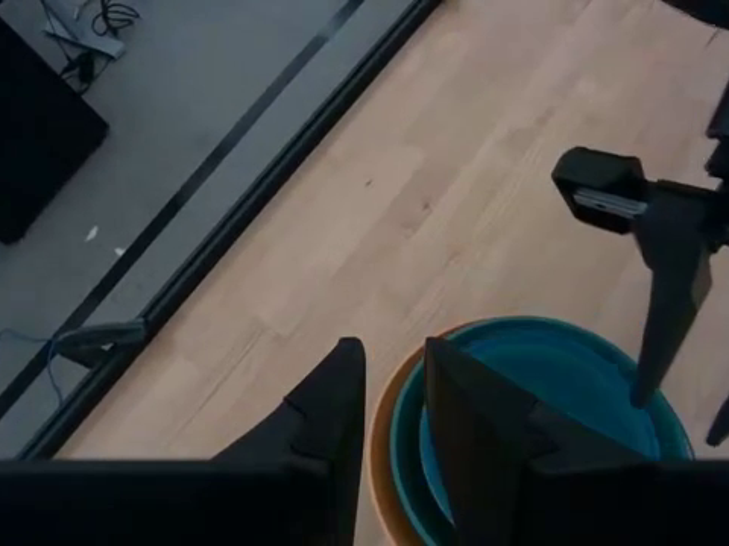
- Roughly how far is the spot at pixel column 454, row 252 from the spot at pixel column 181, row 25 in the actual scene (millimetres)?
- 2322 mm
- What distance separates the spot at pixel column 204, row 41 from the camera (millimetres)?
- 2134 mm
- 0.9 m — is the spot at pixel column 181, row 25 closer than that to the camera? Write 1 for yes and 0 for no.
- 0
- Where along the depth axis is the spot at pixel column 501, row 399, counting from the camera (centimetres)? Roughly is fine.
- 8 cm
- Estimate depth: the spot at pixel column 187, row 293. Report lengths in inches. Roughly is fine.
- 20 in
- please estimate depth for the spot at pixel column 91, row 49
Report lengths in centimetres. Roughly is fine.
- 236 cm
